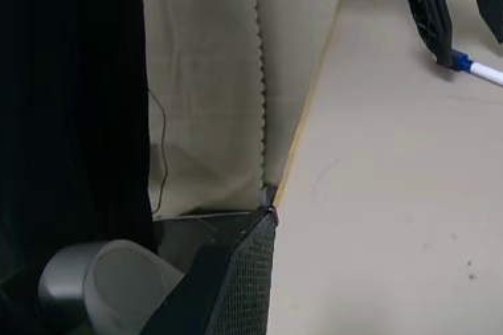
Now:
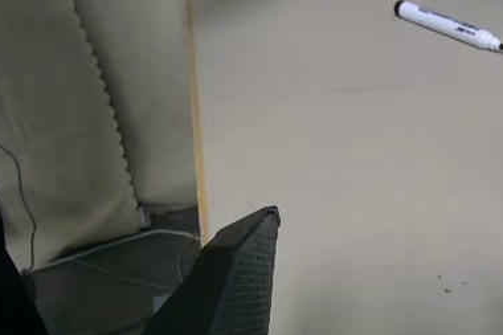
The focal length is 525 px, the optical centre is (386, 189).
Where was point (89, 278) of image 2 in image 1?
[207, 239]
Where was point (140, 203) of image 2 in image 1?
[266, 184]
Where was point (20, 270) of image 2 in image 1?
[157, 218]
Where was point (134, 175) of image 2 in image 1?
[267, 159]
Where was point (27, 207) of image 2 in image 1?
[176, 165]
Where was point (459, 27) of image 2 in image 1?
out of view
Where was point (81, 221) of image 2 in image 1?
[214, 188]
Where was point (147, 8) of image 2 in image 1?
[314, 15]
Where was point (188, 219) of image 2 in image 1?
hidden
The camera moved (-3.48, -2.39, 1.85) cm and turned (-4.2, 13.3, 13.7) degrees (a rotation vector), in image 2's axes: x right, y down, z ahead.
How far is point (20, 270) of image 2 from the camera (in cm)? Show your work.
In image 1: (157, 218)
Lens distortion: too large to triangulate
Depth by eye ≈ 106.2 cm
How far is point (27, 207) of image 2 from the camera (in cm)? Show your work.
In image 1: (176, 165)
Lens distortion: too large to triangulate
Depth by eye ≈ 100.3 cm
